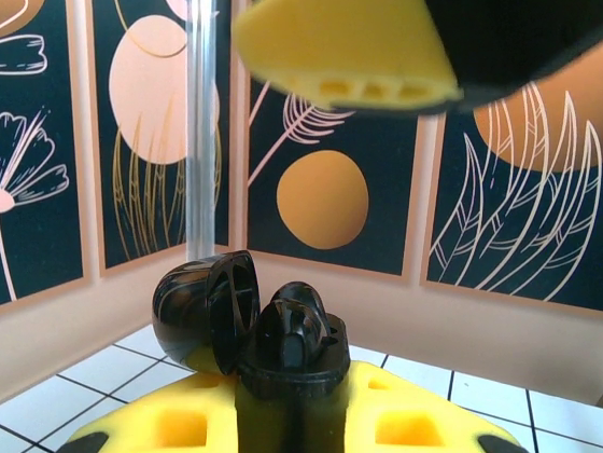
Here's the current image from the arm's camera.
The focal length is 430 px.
**Can you tell if the surface at (x=235, y=205) is more than 200cm away from the camera? True or false?**
False

**Is it the case that the surface at (x=46, y=42) is closer to the camera than the black charging case near (x=291, y=401)? True or false?**
False

**Depth-wise, the black earbud near (x=302, y=317) or the surface at (x=171, y=259): which comes first?**
The black earbud near (x=302, y=317) is in front.

**How far is the surface at (x=369, y=293) from where the picture was taken in cm?**
Close to 76.8cm.

**Range to the surface at (x=265, y=221) in cm?**
Its depth is about 82.8cm.

**What's the depth to the surface at (x=18, y=415) in cm?**
Approximately 48.7cm.

**Say how far the black earbud near (x=302, y=317) is from the surface at (x=46, y=42). Measure in cm.**
I'd say 62.3cm.

**If I'm looking through this camera, how far away is the surface at (x=362, y=188) in cm?**
Estimated at 74.2cm.

